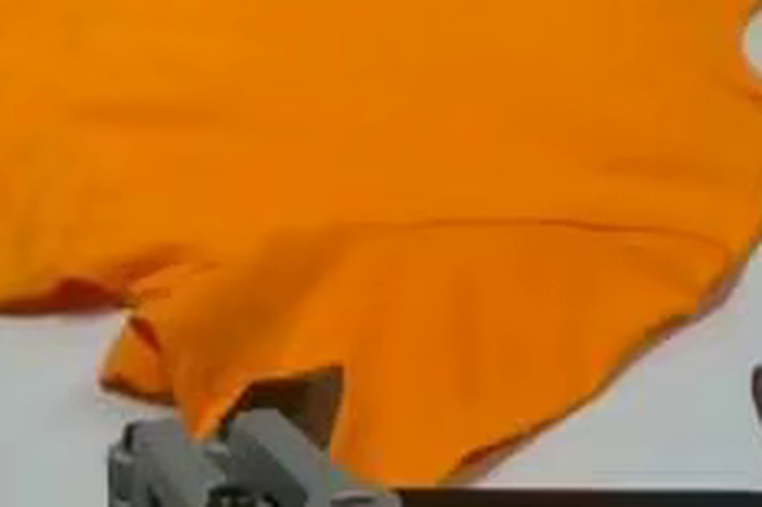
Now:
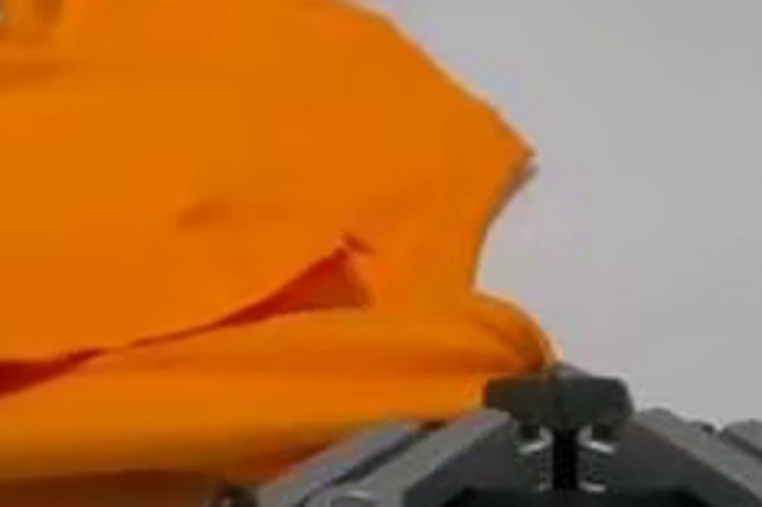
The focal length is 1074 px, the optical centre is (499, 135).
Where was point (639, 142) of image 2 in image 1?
out of view
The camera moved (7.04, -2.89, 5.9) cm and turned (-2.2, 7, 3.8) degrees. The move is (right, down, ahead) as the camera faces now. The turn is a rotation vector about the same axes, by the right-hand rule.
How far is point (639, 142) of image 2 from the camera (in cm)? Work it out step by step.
Match in image 1: out of view, so can't triangulate
Depth ≈ 38.6 cm
